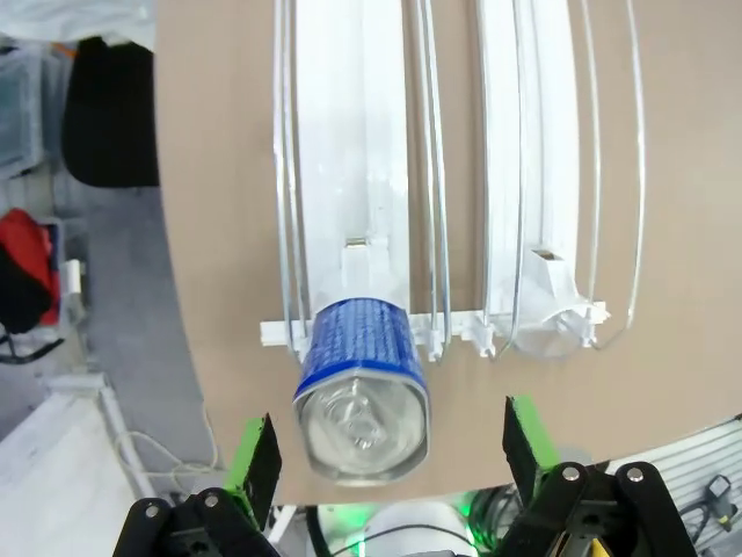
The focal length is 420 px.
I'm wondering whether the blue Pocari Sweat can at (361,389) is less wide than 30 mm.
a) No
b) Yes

a) No

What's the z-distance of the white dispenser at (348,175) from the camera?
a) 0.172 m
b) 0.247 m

b) 0.247 m

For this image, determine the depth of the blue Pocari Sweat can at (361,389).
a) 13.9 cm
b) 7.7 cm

a) 13.9 cm

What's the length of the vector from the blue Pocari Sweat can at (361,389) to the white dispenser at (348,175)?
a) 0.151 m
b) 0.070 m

a) 0.151 m

